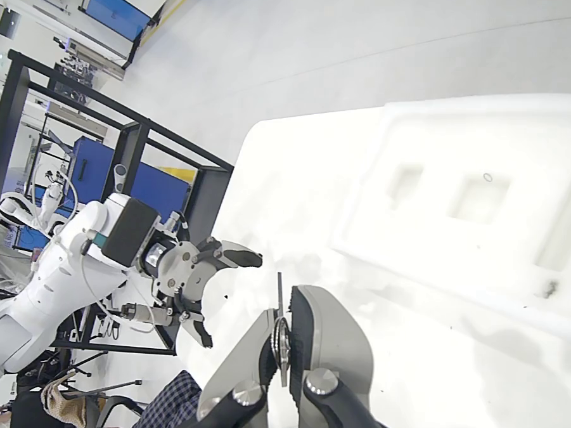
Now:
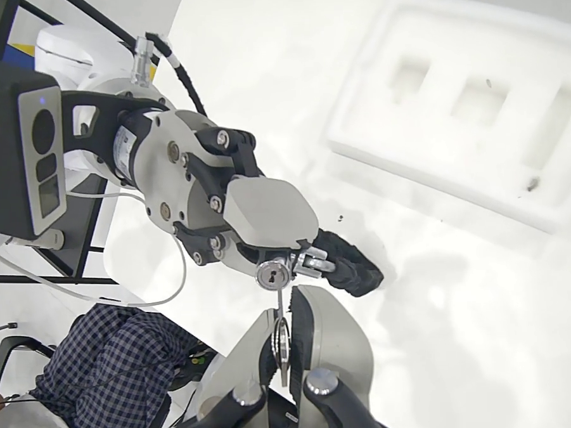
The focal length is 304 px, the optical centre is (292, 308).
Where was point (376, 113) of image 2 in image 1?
[375, 220]
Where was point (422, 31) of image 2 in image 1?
[417, 137]
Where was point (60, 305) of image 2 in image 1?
[171, 370]
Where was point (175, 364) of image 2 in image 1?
out of view
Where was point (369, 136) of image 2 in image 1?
[367, 242]
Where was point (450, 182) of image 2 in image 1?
[445, 288]
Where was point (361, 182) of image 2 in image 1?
[369, 284]
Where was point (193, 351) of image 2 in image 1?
hidden
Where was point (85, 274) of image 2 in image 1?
hidden
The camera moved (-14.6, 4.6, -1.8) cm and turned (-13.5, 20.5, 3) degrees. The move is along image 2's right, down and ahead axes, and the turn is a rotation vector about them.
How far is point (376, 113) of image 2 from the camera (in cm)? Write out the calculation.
Same point in image 1: (375, 220)
Lens distortion: too large to triangulate
Depth by eye ≈ 37.8 cm
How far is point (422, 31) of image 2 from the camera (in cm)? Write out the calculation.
Same point in image 1: (417, 137)
Lens distortion: too large to triangulate
Depth by eye ≈ 34.8 cm
